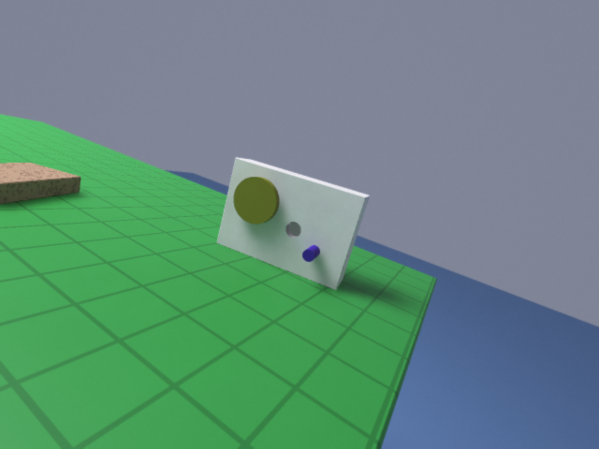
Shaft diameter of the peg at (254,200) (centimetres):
4.3
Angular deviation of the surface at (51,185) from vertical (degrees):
0
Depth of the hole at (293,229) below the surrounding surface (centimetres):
0.8
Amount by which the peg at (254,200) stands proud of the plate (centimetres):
0.7
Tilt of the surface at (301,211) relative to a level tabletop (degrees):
90
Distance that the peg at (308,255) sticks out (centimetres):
1.8
